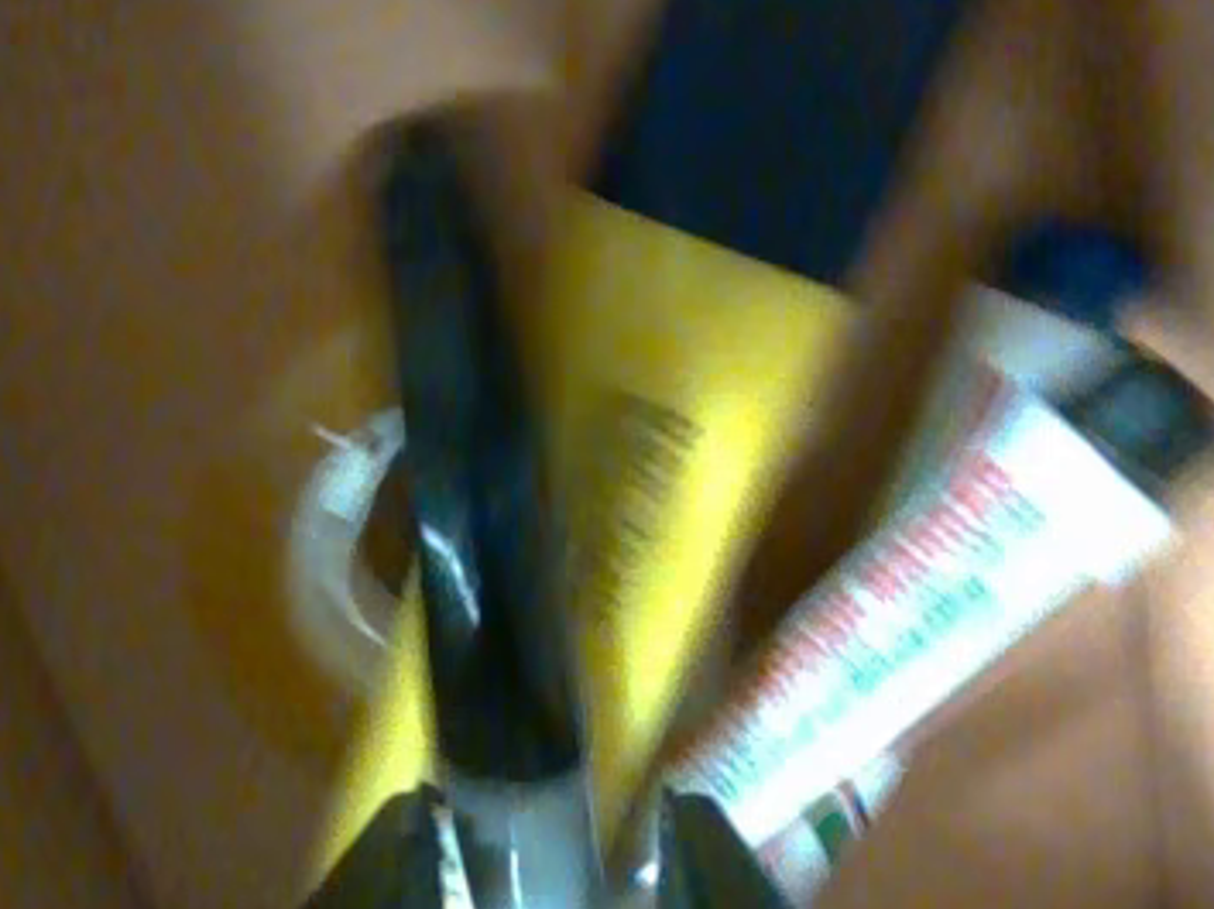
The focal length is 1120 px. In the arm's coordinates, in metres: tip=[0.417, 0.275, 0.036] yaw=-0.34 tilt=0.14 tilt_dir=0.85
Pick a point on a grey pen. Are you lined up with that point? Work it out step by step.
Grey pen: pixel (502, 643)
Spot straight below the gripper: (539, 631)
Error right in the image ≈ -0.004 m
Error up in the image ≈ 0.019 m
Image right, in the arm's axes = (cos(yaw), sin(yaw)) = (cos(-0.34), sin(-0.34)) = (0.943, -0.333)
Image up, in the arm's axes = (-sin(yaw), cos(yaw)) = (0.333, 0.943)
Move = error right * image right + error up * image up = -0.004 * (0.943, -0.333) + 0.019 * (0.333, 0.943) = (0.003, 0.019) m
Target = tip + move = (0.417, 0.275) + (0.003, 0.019) = (0.420, 0.294) m
Distance to move = sqrt(0.003^2 + 0.019^2) = 0.019 m
Lined up (within 0.02 m)? 0.019 < 0.02, so yes
